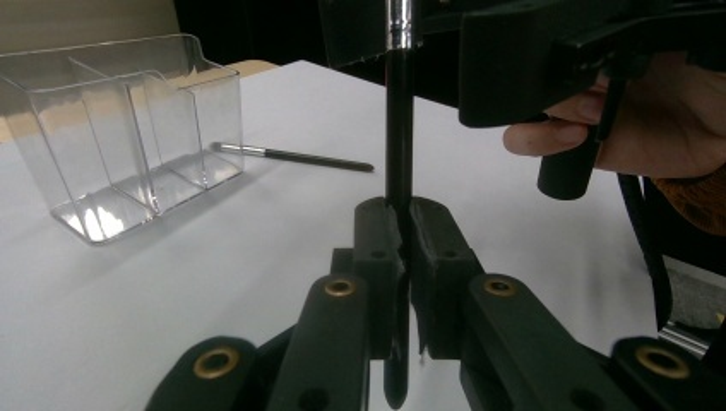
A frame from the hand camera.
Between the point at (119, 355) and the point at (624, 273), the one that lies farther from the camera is the point at (624, 273).
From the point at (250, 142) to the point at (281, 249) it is 6.0 inches.
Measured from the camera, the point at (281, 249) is 10.0 inches away.
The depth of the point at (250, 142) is 14.3 inches.
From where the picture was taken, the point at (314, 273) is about 9.4 inches away.
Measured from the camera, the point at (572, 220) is 13.1 inches away.
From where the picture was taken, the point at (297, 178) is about 12.7 inches away.
